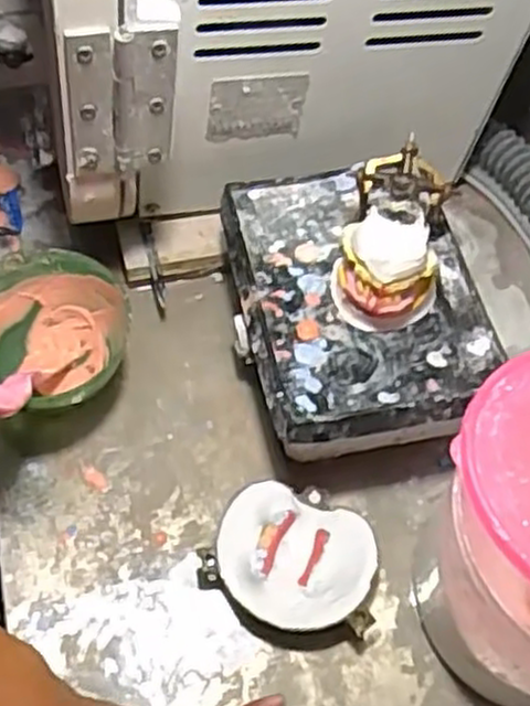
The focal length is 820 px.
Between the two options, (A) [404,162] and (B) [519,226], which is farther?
(B) [519,226]

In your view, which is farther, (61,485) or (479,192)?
(479,192)

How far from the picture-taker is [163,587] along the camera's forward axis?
552 mm

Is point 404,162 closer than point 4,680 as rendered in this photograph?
No

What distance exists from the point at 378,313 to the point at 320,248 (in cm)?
7.7

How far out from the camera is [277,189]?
0.616 meters

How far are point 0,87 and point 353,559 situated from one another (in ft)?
1.801

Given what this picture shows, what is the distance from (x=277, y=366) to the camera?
1.783 ft

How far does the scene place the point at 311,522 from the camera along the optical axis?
21.89 inches

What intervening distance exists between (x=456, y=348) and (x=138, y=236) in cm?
27.0

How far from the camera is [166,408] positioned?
0.624 metres

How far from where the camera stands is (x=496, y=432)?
0.444 metres

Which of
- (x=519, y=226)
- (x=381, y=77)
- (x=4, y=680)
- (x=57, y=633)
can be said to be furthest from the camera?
(x=519, y=226)

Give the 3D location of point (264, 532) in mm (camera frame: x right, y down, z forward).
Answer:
(-1, 117, 547)

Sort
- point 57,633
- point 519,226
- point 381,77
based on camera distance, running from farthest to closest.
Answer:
point 519,226
point 381,77
point 57,633

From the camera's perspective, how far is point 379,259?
519 mm

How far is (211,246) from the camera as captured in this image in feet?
2.180

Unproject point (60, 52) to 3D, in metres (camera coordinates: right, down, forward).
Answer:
(-0.118, -0.173, 0.458)

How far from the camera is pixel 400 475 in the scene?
1.978 feet

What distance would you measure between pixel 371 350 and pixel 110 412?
0.201 m

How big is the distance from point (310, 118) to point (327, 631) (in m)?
0.357

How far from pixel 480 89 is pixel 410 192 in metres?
0.125

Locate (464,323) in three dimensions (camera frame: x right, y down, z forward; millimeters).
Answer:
(134, -21, 567)
